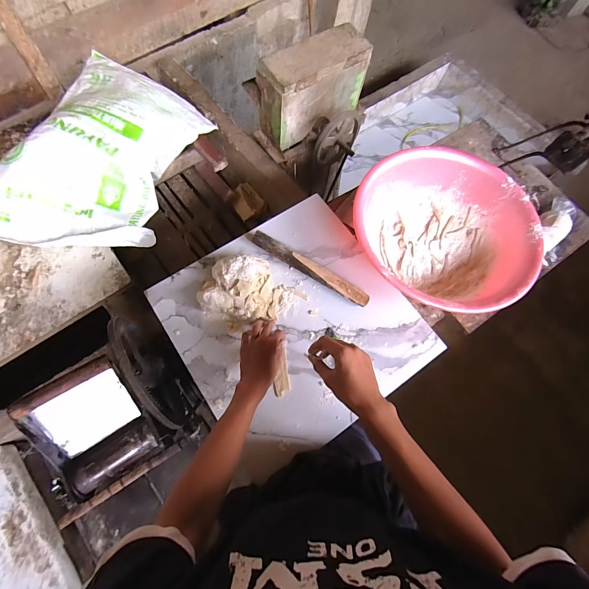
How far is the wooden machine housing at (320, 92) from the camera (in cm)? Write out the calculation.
Edge pixels: (259, 113), (372, 44)
True size ≈ 42.7 cm
Size in the image = √((372 − 259)² + (113 − 44)²) = 132 px
Focal length ≈ 310 px
Depth = focal length × true size ÷ size in the image = 310 × 42.7 ÷ 132 = 100.3 cm
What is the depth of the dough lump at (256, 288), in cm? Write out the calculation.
Edge pixels: (211, 275), (305, 298)
True size ≈ 21.4 cm
Size in the image = √((305 − 211)² + (298 − 275)²) = 97 px
Depth = focal length × true size ÷ size in the image = 310 × 21.4 ÷ 97 = 68.4 cm
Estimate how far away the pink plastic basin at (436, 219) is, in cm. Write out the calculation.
Edge pixels: (353, 229), (542, 230)
True size ≈ 44.5 cm
Size in the image = √((542 − 353)² + (230 − 229)²) = 189 px
Depth = focal length × true size ÷ size in the image = 310 × 44.5 ÷ 189 = 73.0 cm
